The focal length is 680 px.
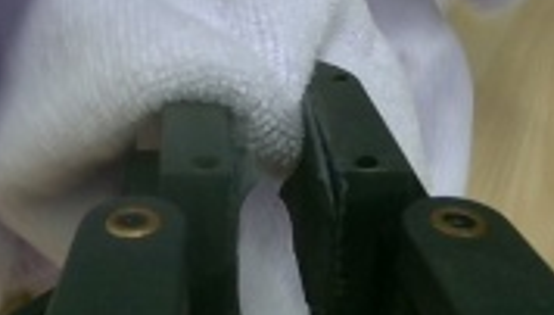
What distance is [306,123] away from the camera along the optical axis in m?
0.09

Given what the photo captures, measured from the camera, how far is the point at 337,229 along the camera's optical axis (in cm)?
7.9

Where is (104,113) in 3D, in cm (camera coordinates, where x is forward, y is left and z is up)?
(9.1, 2.4, 0.6)

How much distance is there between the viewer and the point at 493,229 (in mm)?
74

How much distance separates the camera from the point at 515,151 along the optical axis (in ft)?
0.78

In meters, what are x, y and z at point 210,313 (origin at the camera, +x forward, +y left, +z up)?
(0.079, 0.008, -0.017)

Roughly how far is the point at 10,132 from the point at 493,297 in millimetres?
67

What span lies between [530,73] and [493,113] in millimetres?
32

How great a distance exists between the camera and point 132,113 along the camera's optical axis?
0.09 meters

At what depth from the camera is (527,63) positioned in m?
0.27

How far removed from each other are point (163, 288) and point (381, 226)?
2.9 centimetres

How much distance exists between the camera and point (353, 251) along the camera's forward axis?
0.08 meters

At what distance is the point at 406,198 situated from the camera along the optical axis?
0.263 ft

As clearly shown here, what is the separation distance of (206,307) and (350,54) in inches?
2.44

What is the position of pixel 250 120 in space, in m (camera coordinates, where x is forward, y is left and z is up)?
(0.095, 0.004, 0.005)

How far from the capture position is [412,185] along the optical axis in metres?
0.08
